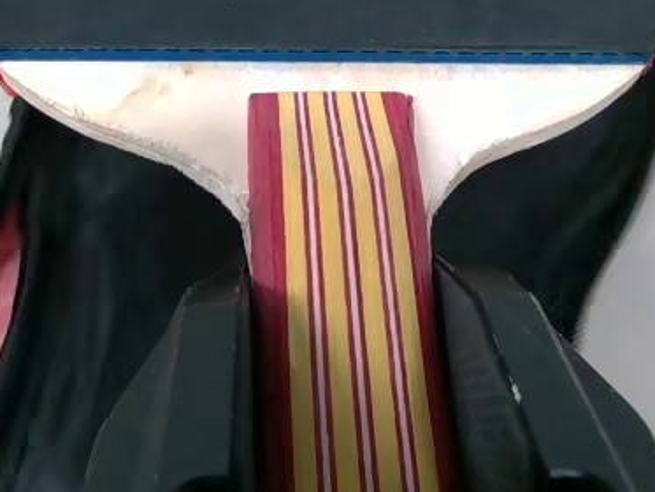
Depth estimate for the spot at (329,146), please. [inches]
3.9 in
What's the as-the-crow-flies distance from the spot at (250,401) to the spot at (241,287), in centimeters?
1.7 cm
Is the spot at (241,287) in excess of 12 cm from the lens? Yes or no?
no
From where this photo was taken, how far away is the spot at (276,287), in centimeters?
8.4 cm
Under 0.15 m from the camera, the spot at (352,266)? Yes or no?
yes
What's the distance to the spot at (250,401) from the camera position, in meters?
0.072 m
